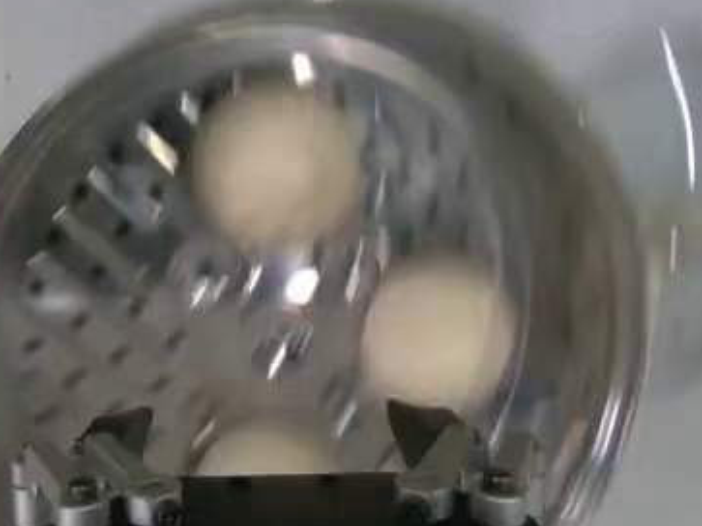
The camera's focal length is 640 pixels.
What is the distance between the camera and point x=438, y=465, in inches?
6.5 inches.
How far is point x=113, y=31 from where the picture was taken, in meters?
0.393 meters.
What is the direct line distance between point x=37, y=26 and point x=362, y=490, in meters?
0.356 meters.
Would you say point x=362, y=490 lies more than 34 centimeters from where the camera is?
No.
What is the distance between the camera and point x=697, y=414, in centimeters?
64.8 centimeters.
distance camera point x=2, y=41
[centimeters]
37.0 centimeters.
